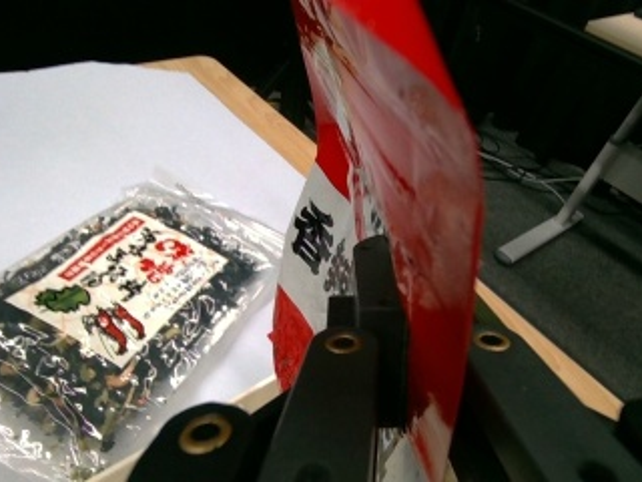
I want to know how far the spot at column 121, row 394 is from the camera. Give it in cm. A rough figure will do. Around 29 centimetres.
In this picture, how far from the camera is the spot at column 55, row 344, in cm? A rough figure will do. Maybe 30 centimetres.
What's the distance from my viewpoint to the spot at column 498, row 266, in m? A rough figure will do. I'd say 1.43 metres.
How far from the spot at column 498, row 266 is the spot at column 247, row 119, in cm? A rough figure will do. My estimate is 111 centimetres.
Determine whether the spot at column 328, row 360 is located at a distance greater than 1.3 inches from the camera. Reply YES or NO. YES
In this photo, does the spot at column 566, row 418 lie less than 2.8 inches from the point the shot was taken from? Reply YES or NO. YES
